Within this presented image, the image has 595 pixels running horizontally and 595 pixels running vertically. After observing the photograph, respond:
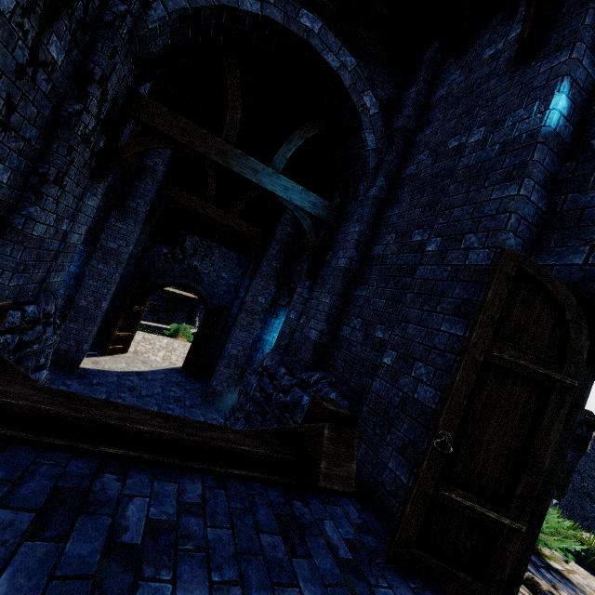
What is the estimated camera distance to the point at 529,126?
10.1 feet

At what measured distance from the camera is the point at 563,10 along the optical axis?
3246mm

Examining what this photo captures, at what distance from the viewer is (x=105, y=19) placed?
3975mm

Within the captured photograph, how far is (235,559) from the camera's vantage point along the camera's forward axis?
1.81 meters

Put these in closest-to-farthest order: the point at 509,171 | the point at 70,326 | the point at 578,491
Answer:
1. the point at 509,171
2. the point at 70,326
3. the point at 578,491

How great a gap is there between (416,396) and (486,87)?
4541 millimetres

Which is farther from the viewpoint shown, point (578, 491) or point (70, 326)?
point (578, 491)

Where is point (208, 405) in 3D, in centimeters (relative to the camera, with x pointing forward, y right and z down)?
(1114, -332, 406)

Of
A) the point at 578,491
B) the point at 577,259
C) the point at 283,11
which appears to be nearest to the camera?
the point at 577,259

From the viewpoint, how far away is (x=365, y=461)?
10.9 feet

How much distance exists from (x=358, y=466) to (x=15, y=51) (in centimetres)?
554

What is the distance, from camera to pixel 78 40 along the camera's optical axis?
3721 mm

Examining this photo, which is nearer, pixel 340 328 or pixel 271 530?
pixel 271 530

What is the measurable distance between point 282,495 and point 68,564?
1.59 m

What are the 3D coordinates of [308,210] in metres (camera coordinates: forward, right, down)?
(6.35, 0.23, -1.85)

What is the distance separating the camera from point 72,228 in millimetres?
5035

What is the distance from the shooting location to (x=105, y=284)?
9.73m

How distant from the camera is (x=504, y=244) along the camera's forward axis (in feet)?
9.37

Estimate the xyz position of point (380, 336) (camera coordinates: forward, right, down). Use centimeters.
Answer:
(434, 121, 56)

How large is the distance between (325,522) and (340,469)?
0.41 metres

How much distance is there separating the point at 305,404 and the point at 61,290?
370 inches

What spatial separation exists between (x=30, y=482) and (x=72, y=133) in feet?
13.8

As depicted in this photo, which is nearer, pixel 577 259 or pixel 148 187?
pixel 577 259
